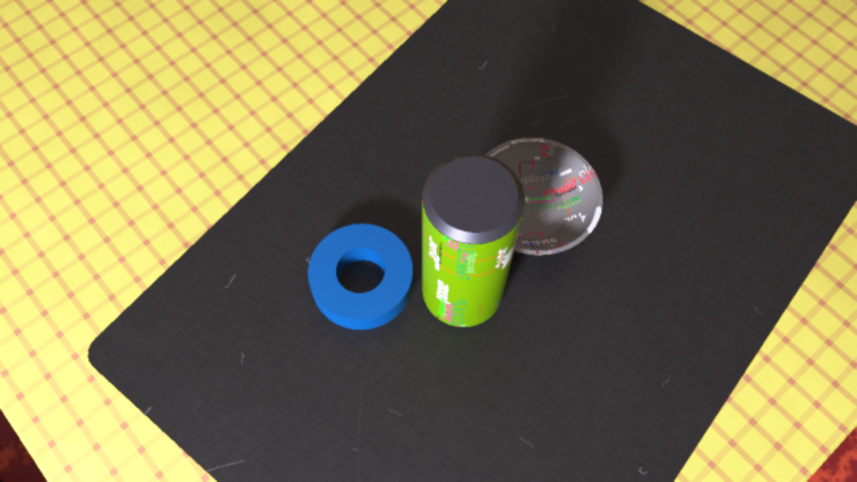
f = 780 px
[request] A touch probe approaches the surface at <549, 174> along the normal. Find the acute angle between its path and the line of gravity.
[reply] about 42°
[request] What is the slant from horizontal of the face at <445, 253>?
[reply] about 90°
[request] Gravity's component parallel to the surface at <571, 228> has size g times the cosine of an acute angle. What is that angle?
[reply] about 45°
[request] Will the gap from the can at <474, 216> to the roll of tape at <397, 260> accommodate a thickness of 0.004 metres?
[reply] yes
